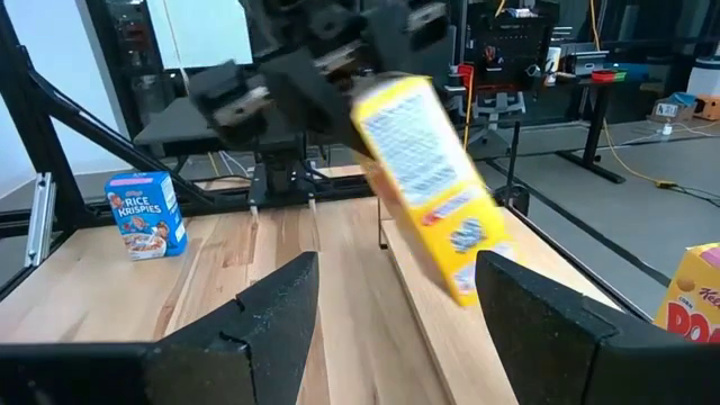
What's the distance between the gripper's fingertips and the yellow cereal box at pixel (x=689, y=314) in inches? Roughly 9.2 inches.
